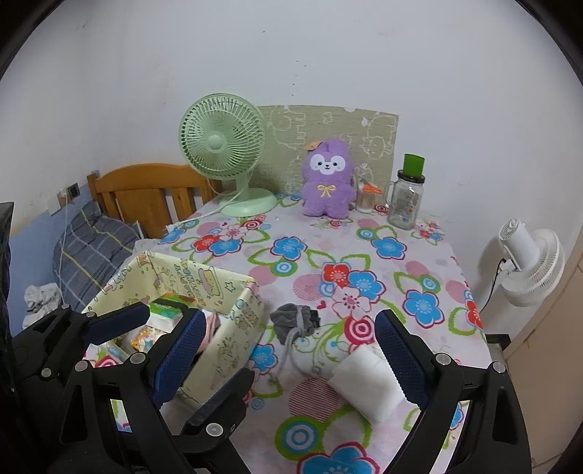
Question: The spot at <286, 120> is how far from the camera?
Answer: Its depth is about 59.0 centimeters.

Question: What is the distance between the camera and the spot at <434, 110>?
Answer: The depth is 44.4 centimeters.

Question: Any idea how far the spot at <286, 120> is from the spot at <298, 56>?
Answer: 21.1 centimeters

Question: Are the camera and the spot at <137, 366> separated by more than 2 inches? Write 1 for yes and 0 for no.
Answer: 1

